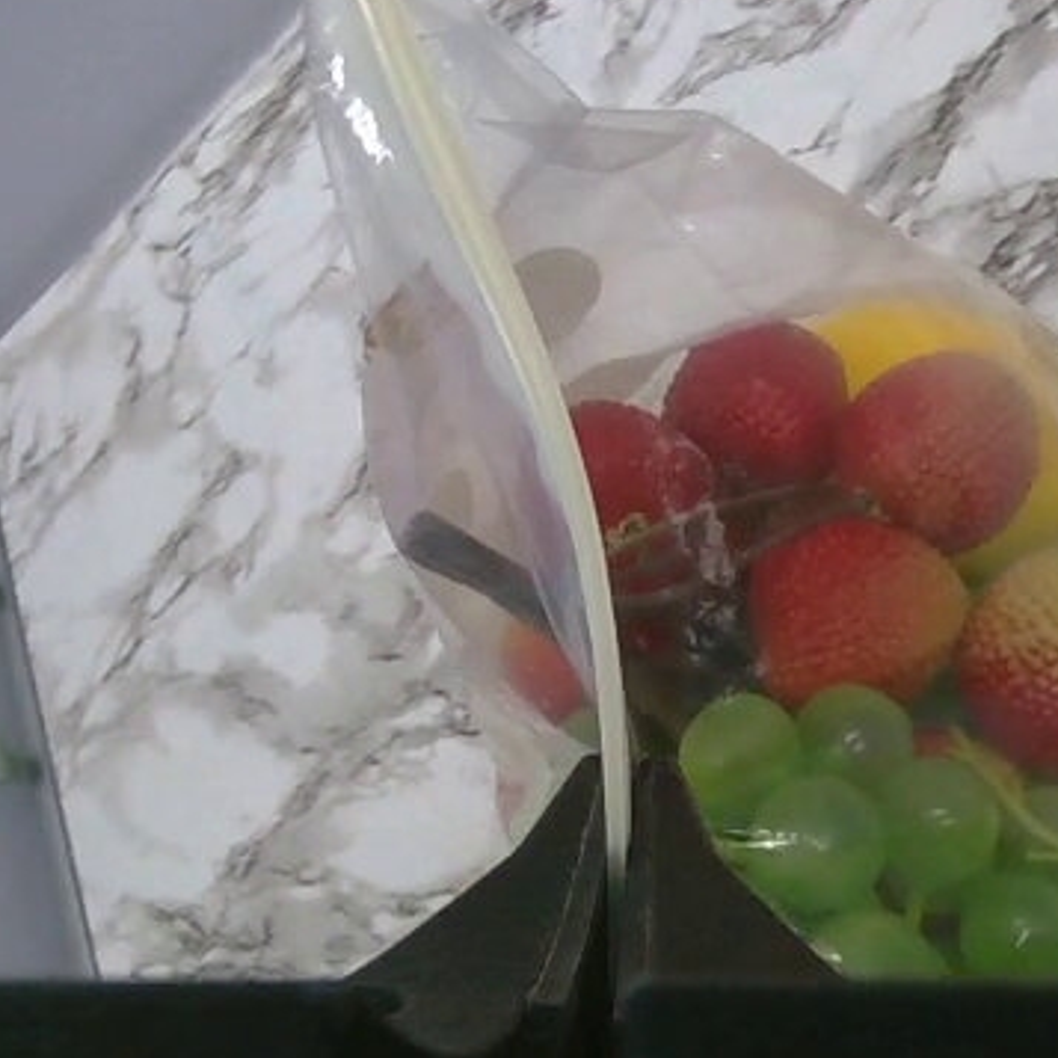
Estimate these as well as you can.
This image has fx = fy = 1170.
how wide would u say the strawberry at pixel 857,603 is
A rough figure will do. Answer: 0.04 meters.
